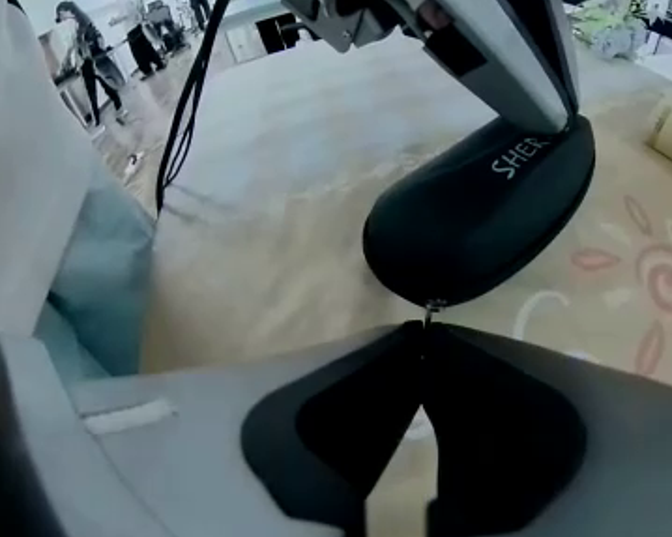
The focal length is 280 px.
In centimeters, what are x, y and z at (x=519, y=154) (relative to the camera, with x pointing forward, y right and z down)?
(9.5, 7.6, -4.6)

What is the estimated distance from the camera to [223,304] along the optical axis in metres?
0.174

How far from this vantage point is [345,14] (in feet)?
0.306

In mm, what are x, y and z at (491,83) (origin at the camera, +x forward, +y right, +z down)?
(84, 59, -73)

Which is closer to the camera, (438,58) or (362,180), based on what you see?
(438,58)

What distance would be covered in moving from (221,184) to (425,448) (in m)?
0.233

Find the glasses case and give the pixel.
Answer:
[480, 212]

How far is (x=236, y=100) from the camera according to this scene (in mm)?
348

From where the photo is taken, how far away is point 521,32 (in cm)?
6.7

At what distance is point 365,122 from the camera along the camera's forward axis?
0.765 ft

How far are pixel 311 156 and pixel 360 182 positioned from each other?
2.33 inches

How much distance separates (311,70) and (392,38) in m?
0.159

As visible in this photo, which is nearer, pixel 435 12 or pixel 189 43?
pixel 435 12

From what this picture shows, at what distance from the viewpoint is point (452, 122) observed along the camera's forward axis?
0.201 m

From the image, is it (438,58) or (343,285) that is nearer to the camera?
(438,58)

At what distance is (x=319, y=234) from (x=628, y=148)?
243mm

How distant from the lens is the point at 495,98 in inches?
3.57

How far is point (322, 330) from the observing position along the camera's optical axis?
14.7 cm
